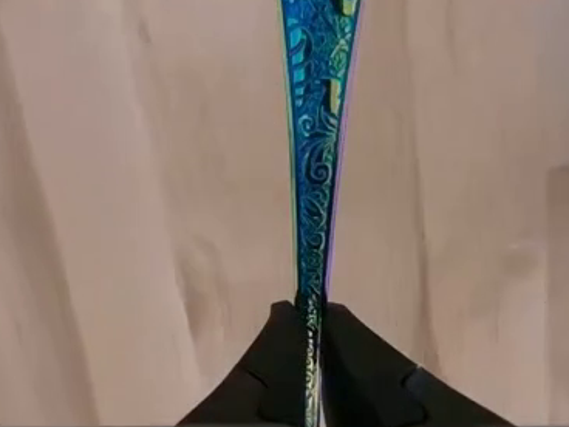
Input: delta depth the spot at (x=87, y=115) vs the iridescent blue-purple spoon near (x=316, y=127)? (Unit: centimetres) Roughly is fine.
Output: How much farther the spot at (x=87, y=115) is than the iridescent blue-purple spoon near (x=316, y=127) from the camera: 7 cm.
Input: Estimate the distance from the camera to the handle near (x=308, y=286). (Unit: centimetres) Roughly is fine.
Output: Along the camera's viewing axis, the handle near (x=308, y=286) is 11 cm out.
Input: Work out how far the spot at (x=277, y=406) is from the camera's viewpoint. (Unit: centimetres) Roughly is fine.
Output: The distance between the lens and the spot at (x=277, y=406) is 6 cm.
Input: Depth-wise, which is further back, the spot at (x=347, y=3) or the spot at (x=234, y=319)?
Output: Of the spot at (x=347, y=3) and the spot at (x=234, y=319), the camera is farther from the spot at (x=234, y=319).
Input: Is the spot at (x=520, y=350) at a shallower depth than the spot at (x=501, y=3)?
Output: no
Input: What is the depth value of the spot at (x=456, y=266)? (Unit: centimetres) Roughly is fine.
Output: The spot at (x=456, y=266) lies at roughly 19 cm from the camera.
